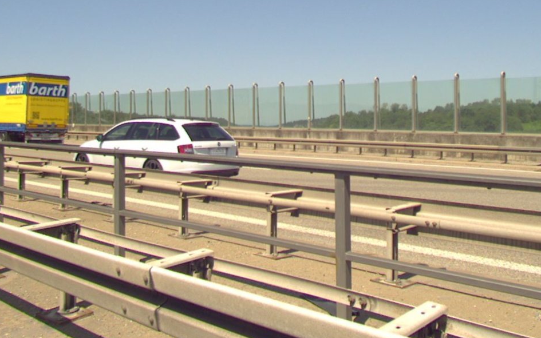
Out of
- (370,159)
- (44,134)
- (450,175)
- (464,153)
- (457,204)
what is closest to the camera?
(370,159)

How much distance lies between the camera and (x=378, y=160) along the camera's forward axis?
8.89m

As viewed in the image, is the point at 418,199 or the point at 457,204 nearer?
the point at 457,204

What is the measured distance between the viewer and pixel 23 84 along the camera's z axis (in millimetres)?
31838

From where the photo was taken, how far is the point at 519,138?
22441 millimetres

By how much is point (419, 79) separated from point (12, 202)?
20.0 m

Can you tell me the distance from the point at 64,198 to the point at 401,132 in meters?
18.9

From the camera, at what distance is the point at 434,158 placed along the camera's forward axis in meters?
24.8

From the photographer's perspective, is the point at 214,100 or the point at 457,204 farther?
the point at 214,100

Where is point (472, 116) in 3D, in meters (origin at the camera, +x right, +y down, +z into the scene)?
(8.44, -2.14, 23.69)

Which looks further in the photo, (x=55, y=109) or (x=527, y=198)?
(x=55, y=109)

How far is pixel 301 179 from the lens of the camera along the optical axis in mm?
8967

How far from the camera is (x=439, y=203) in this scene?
1090 centimetres

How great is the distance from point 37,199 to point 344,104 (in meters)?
20.2

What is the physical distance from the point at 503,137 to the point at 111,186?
18.9m

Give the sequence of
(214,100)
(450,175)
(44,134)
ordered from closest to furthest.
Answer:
1. (450,175)
2. (44,134)
3. (214,100)

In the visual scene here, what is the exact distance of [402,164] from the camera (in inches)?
377

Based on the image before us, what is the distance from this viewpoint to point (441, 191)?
13.0 meters

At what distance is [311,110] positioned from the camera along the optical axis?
29.5m

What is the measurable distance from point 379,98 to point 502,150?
6.56 m

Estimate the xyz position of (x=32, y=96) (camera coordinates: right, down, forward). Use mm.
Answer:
(-13033, -3873, 31184)

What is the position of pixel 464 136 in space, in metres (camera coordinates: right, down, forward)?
(8.16, -1.32, 23.94)

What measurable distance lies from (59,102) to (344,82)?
15.1 meters
